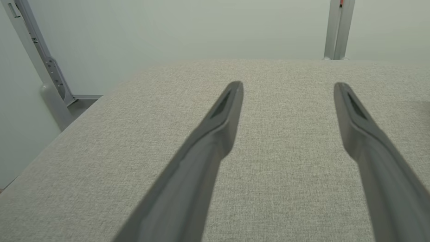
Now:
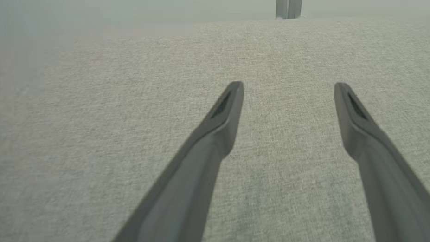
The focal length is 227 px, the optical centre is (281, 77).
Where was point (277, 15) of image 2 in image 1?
[325, 55]
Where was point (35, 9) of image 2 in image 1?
[151, 41]
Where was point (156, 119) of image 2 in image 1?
[264, 111]
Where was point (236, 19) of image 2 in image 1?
[292, 57]
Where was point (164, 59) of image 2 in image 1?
[260, 81]
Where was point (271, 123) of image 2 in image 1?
[328, 120]
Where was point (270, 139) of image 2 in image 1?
[328, 128]
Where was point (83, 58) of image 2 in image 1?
[211, 77]
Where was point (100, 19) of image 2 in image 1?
[193, 51]
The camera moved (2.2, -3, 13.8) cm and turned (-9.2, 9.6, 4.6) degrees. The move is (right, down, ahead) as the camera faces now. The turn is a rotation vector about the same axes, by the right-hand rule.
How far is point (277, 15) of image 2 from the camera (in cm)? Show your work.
Same point in image 1: (325, 55)
Lens distortion: small
Corrected for the turn = (325, 55) rotated by (9.2, -9.6, -4.6) degrees = (284, 16)
Parallax in x = 284 − 277 = 7 px, too small to triangulate
Depth by eye ≈ 65.9 cm
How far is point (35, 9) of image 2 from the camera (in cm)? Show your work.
Same point in image 1: (151, 41)
Lens distortion: too large to triangulate
Depth by eye ≈ 51.2 cm
